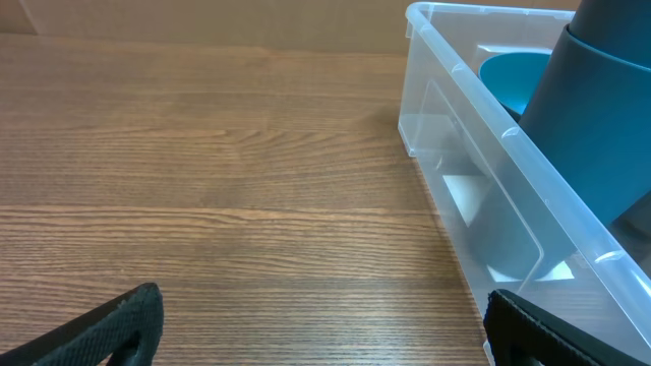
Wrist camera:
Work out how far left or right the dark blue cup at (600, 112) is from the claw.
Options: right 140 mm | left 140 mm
right 140 mm
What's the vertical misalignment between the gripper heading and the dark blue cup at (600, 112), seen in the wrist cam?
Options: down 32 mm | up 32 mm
up 32 mm
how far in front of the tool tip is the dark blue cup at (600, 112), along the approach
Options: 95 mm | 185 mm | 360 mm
95 mm
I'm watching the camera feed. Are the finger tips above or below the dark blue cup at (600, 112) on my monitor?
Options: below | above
below
